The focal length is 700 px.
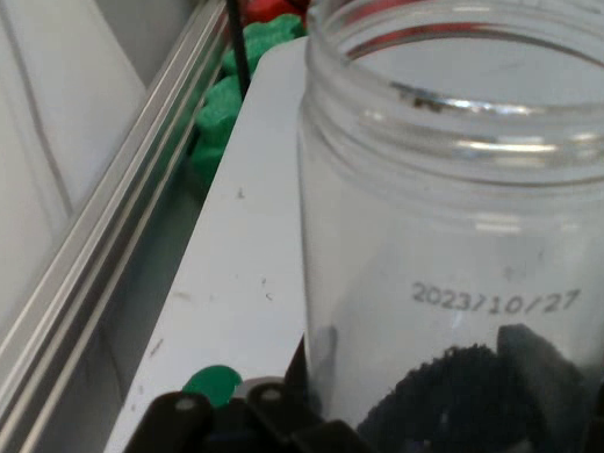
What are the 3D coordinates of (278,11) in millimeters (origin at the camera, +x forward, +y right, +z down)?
(1101, -37, -335)

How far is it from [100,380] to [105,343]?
0.042m

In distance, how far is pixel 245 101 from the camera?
80.7cm

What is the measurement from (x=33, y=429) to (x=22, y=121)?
33.5 centimetres

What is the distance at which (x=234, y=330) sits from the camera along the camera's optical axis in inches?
21.13

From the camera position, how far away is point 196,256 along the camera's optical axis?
62.4 cm

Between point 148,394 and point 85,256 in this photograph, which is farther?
point 85,256

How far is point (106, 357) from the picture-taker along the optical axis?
0.799 meters

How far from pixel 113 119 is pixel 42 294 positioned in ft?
0.986

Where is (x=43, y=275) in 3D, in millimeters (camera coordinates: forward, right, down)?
(713, -263, 50)

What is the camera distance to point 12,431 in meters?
0.581

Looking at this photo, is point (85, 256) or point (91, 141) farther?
point (91, 141)

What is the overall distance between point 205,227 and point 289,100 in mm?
198

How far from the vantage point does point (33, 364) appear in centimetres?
61.9

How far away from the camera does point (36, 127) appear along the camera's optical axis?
0.779 meters

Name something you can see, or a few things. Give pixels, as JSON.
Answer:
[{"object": "jar", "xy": [471, 227]}]

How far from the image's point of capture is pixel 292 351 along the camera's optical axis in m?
0.501

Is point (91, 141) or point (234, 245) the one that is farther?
point (91, 141)
